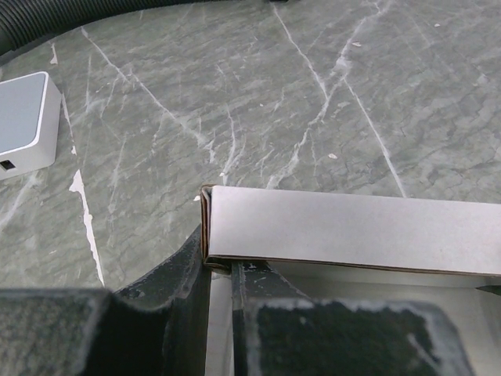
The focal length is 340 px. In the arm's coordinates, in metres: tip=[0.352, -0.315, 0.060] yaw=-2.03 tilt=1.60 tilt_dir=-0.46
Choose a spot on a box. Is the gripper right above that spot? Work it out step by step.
Box: at (376, 231)
Spot straight below the gripper: (235, 275)
Gap right in the picture: about 0.051 m
Gap up in the picture: about -0.028 m (measured in the arm's xy plane; from this camera angle, the point appears above the landing spot)
Picture right, in the arm's axes = (cos(yaw), sin(yaw)) = (cos(-2.03), sin(-2.03)) = (-0.443, -0.896)
Picture up, in the arm's axes = (-sin(yaw), cos(yaw)) = (0.896, -0.443)
Move = gap right * picture right + gap up * picture up = 0.051 * (-0.443, -0.896) + (-0.028) * (0.896, -0.443) = (-0.048, -0.033) m
New position = tip + move = (0.352, -0.315) + (-0.048, -0.033) = (0.304, -0.348) m
Length of the move = sqrt((-0.048)^2 + (-0.033)^2) = 0.058 m
Lined up (within 0.02 m)? 0.058 >= 0.02, so no
